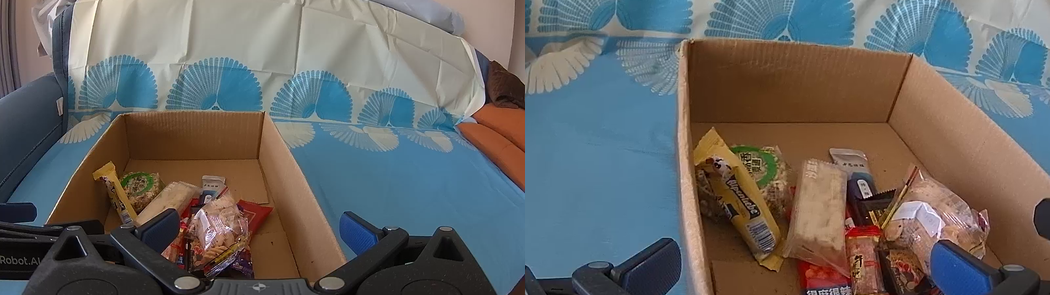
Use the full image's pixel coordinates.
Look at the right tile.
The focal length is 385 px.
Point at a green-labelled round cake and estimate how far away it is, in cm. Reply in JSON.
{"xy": [768, 174], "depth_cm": 34.0}
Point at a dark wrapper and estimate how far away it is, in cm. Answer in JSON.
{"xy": [905, 283], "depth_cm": 27.9}
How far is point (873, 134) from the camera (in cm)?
48.7
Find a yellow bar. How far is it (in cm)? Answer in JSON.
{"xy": [740, 203], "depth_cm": 29.0}
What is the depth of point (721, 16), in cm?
60.5
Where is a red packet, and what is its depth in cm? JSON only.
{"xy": [825, 288], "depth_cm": 27.2}
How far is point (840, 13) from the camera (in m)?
0.68
